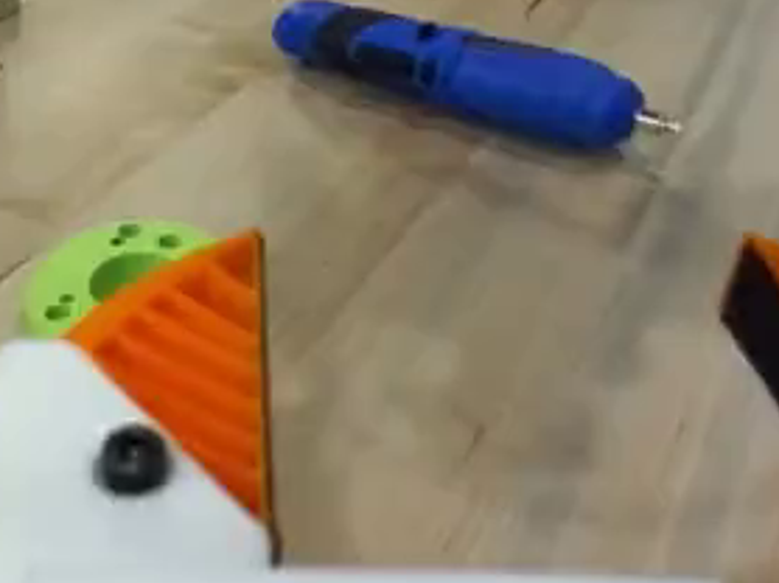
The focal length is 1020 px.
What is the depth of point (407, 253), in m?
0.461
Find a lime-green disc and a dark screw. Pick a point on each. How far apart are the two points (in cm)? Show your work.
Lime-green disc: pixel (124, 248), depth ≈ 43.3 cm
Dark screw: pixel (138, 455), depth ≈ 13.2 cm
Gap in the image plane ≈ 4.6 cm
Depth gap = 43.3 - 13.2 = 30.1 cm
Total distance = √(gap in the image plane² + depth gap²) = √(4.6² + 30.1²) = 30.4 cm
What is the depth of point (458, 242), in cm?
46.9
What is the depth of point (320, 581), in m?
0.104
